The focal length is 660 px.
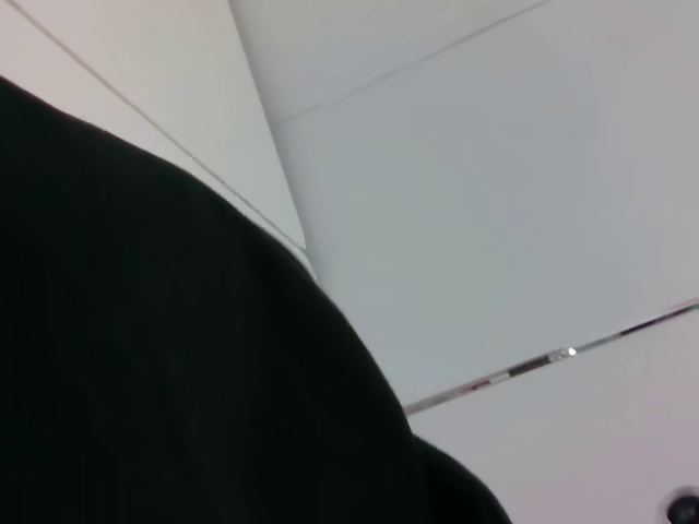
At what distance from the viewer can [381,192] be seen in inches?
27.62

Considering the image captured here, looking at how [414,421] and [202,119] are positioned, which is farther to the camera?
[414,421]

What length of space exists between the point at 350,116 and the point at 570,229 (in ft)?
0.87

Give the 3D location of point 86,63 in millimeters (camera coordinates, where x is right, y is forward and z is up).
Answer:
(-141, 371, 112)

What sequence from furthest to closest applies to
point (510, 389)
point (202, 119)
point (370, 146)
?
1. point (370, 146)
2. point (510, 389)
3. point (202, 119)

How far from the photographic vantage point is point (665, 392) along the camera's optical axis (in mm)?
586

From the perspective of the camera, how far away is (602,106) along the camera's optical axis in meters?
0.66

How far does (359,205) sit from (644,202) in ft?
0.90

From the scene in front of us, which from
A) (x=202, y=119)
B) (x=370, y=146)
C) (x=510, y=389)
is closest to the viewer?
(x=202, y=119)

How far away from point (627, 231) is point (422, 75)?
26.7 cm

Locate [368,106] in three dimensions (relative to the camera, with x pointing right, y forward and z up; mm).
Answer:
(29, 730, 175)

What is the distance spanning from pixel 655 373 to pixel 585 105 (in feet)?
0.87

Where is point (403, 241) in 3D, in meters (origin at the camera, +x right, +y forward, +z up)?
(0.064, 0.682, 0.025)

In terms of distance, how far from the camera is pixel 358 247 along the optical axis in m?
0.69

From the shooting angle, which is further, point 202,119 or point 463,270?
point 463,270

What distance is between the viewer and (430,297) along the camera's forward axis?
660 mm

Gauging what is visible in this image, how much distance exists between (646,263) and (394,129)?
28.3 cm

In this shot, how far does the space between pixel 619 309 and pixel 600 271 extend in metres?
0.04

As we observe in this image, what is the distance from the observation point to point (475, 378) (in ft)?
2.07

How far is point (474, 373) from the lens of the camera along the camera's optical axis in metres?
0.63

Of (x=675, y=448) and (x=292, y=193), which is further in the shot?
(x=292, y=193)

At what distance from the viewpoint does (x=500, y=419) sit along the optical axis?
616mm

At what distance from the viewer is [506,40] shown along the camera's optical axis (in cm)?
70.1
